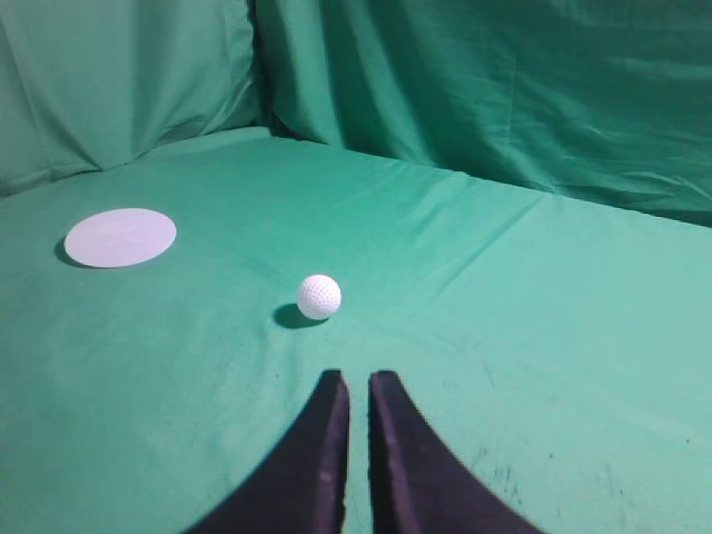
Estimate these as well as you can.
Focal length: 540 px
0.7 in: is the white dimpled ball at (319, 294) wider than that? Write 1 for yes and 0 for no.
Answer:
1
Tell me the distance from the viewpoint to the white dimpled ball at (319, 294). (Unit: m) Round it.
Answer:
The range from the camera to the white dimpled ball at (319, 294) is 0.47 m.
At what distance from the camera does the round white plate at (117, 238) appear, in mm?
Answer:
The camera sees the round white plate at (117, 238) at a depth of 638 mm.
